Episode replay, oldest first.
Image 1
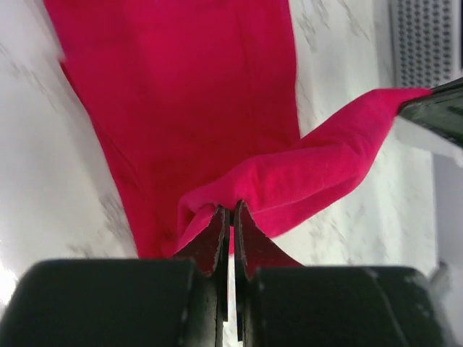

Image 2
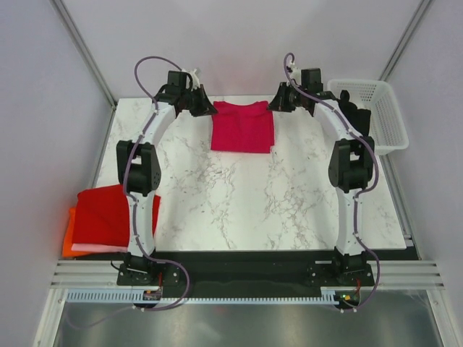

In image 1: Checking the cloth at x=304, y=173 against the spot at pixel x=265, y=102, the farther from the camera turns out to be the spot at pixel x=265, y=102.
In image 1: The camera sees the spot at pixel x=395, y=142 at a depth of 536 mm.
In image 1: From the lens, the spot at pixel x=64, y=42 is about 210 mm away.
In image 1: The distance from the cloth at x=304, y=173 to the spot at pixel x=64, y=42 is 200 mm.
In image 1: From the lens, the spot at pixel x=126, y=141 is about 241 mm away.
